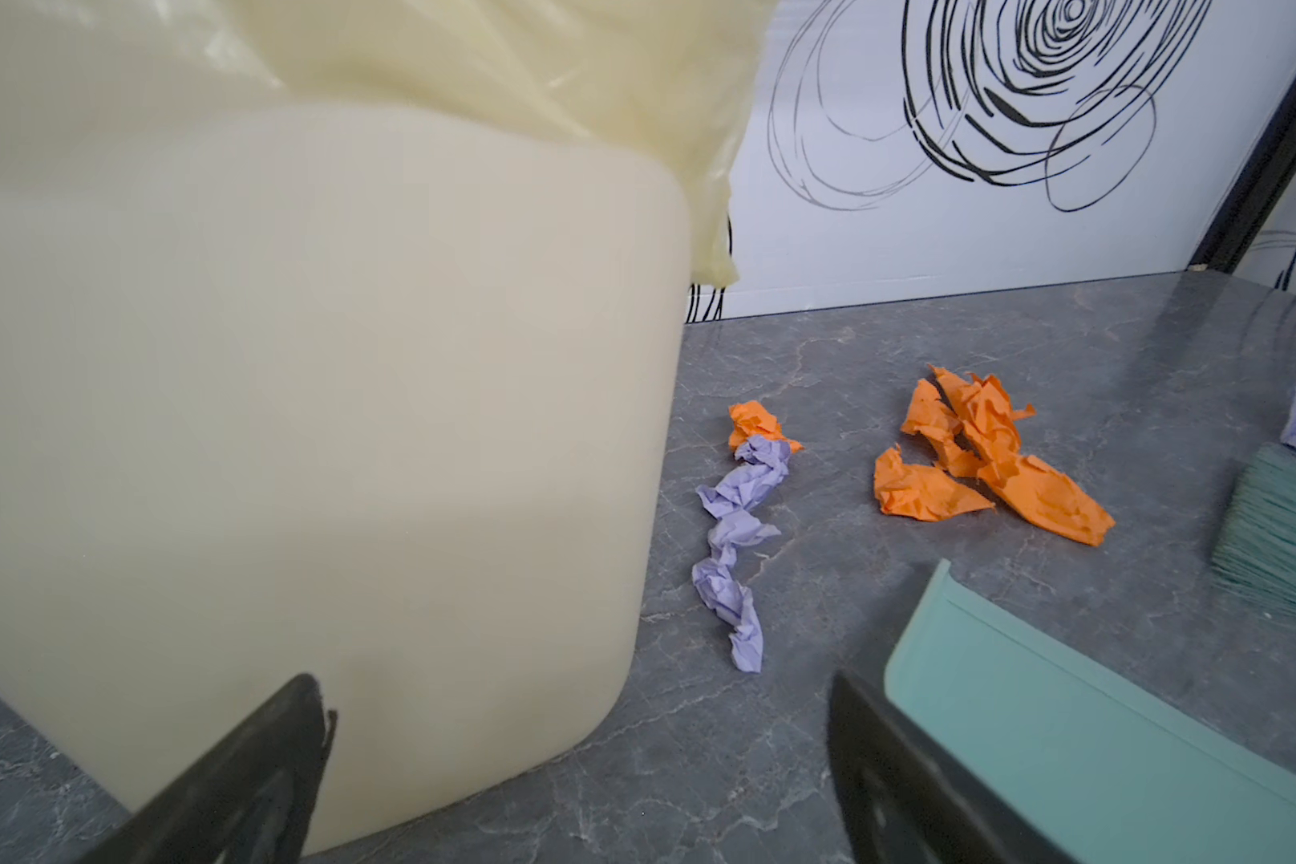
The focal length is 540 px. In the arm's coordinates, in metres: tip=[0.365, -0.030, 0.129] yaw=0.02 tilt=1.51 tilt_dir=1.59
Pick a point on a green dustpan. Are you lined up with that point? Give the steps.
Green dustpan: pixel (1136, 788)
Where the gripper would land if lowered vertically: below the picture
Error right in the picture ≈ 0.204 m
Error up in the picture ≈ 0.042 m
Picture right, in the arm's axes = (cos(yaw), sin(yaw)) = (cos(0.02), sin(0.02)) = (1.000, 0.020)
Picture up, in the arm's axes = (-sin(yaw), cos(yaw)) = (-0.020, 1.000)
Move = error right * picture right + error up * picture up = 0.204 * (1.000, 0.020) + 0.042 * (-0.020, 1.000) = (0.203, 0.046) m
New position = tip + move = (0.365, -0.030) + (0.203, 0.046) = (0.568, 0.016) m
Distance to move = sqrt(0.203^2 + 0.046^2) = 0.208 m
Lined up (within 0.02 m)? 0.208 >= 0.02, so no
